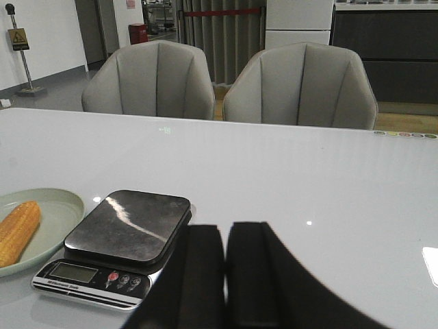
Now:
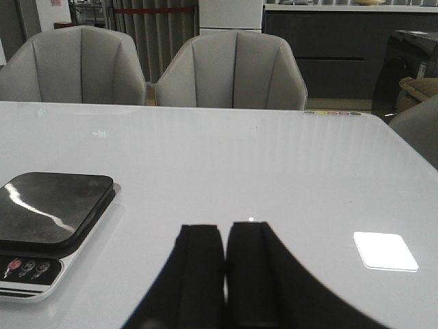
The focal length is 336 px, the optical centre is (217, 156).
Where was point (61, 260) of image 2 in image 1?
[149, 276]
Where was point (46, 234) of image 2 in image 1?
[137, 251]
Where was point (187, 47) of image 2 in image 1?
[255, 61]
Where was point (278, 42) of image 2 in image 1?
[348, 55]
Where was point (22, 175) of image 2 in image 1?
[115, 193]
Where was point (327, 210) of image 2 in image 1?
[393, 245]
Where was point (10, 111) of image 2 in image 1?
[98, 123]
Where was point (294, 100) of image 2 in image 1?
[364, 116]
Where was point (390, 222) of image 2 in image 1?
out of view
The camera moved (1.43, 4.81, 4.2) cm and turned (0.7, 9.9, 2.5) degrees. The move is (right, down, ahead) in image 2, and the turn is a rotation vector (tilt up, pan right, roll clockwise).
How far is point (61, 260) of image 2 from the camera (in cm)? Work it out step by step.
Same point in image 1: (149, 276)
Lens distortion: small
Without the rotation = (149, 276) rotated by (-0.7, -9.9, -2.5) degrees = (91, 291)
Parallax in y = 291 - 260 = 31 px
Pixels from centre = 291 - 156 = 135 px
Depth = (focal length * move down - pixels from centre * move ahead) / parallax = (336 * 4.81 - 135 * 4.2) / 31 = (1616.16 - 567) / 31 = 1049.16 / 31 = 33.8 cm
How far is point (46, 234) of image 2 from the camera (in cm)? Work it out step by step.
Same point in image 1: (137, 251)
Lens distortion: small
Without the rotation = (137, 251) rotated by (-0.7, -9.9, -2.5) degrees = (77, 266)
Parallax in y = 266 - 234 = 32 px
Pixels from centre = 266 - 156 = 110 px
Depth = (focal length * move down - pixels from centre * move ahead) / parallax = (336 * 4.81 - 110 * 4.2) / 32 = (1616.16 - 462) / 32 = 1154.16 / 32 = 36.1 cm
